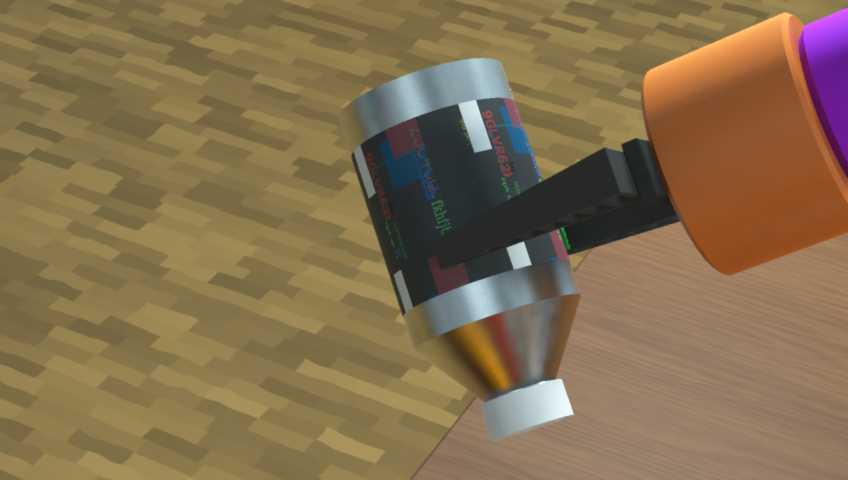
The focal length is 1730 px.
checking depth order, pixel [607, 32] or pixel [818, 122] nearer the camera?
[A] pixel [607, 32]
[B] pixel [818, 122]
[B]
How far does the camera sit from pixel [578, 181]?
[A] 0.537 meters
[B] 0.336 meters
[A]
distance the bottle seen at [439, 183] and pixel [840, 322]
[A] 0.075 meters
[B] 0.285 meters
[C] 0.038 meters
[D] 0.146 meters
[B]
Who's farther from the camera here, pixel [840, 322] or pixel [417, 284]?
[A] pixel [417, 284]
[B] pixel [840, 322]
[B]
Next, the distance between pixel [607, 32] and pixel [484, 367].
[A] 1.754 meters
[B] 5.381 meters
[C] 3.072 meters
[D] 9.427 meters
[A]
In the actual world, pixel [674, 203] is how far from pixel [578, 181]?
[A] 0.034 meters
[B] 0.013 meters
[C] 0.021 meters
[A]
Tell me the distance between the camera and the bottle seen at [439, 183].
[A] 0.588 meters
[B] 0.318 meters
[A]
